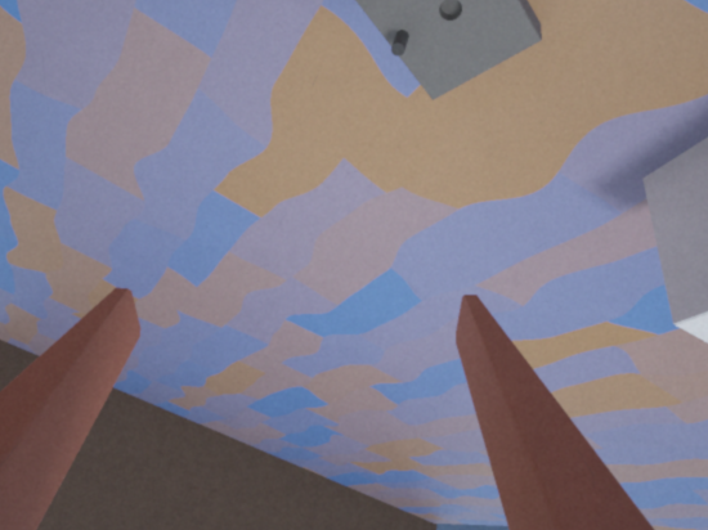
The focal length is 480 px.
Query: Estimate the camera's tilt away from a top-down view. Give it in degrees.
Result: 56
